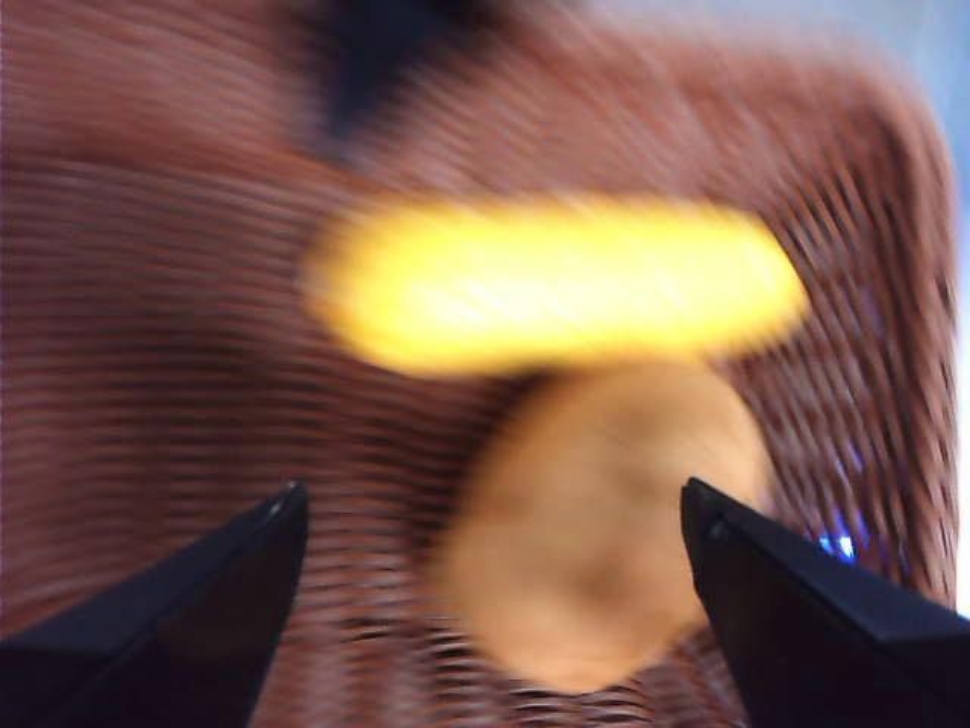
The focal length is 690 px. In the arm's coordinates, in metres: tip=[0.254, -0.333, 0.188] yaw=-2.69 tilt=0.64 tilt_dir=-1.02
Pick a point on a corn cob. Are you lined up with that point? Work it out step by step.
Corn cob: at (552, 287)
Spot straight below the gripper: (509, 516)
Error right in the image ≈ 0.013 m
Error up in the image ≈ 0.054 m
Image right, in the arm's axes = (cos(yaw), sin(yaw)) = (cos(-2.69), sin(-2.69)) = (-0.900, -0.436)
Image up, in the arm's axes = (-sin(yaw), cos(yaw)) = (0.436, -0.900)
Move = error right × image right + error up × image up = 0.013 × (-0.900, -0.436) + 0.054 × (0.436, -0.900) = (0.012, -0.054) m
New position = tip + move = (0.254, -0.333) + (0.012, -0.054) = (0.266, -0.387) m
Length of the move = √(0.012² + (-0.054)²) = 0.055 m
Lined up (within 0.02 m)? 0.055 ≥ 0.02, so no
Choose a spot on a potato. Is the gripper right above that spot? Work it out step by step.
Potato: at (599, 524)
Spot straight below the gripper: (509, 516)
Error right in the image ≈ 0.022 m
Error up in the image ≈ -0.002 m
Image right, in the arm's axes = (cos(yaw), sin(yaw)) = (cos(-2.69), sin(-2.69)) = (-0.900, -0.436)
Image up, in the arm's axes = (-sin(yaw), cos(yaw)) = (0.436, -0.900)
Move = error right × image right + error up × image up = 0.022 × (-0.900, -0.436) + (-0.002) × (0.436, -0.900) = (-0.021, -0.008) m
New position = tip + move = (0.254, -0.333) + (-0.021, -0.008) = (0.233, -0.341) m
Length of the move = √((-0.021)² + (-0.008)²) = 0.022 m
Lined up (within 0.02 m)? 0.022 ≥ 0.02, so no
